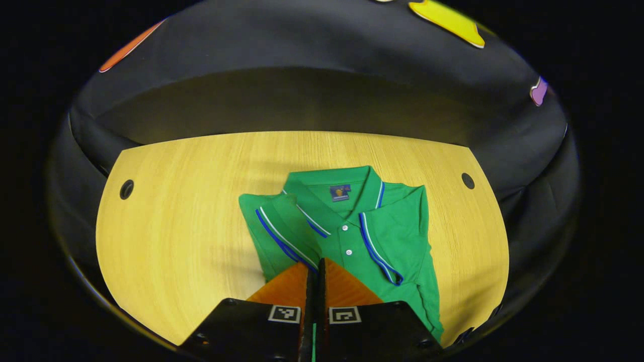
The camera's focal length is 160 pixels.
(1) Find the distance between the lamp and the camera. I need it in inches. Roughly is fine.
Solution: Not in the image.
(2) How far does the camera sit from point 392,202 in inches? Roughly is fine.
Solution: ~10 in.
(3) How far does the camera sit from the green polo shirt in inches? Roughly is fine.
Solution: ~8 in.
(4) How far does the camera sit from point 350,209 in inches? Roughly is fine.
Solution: ~9 in.
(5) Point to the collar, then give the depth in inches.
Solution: 334,188, 10 in
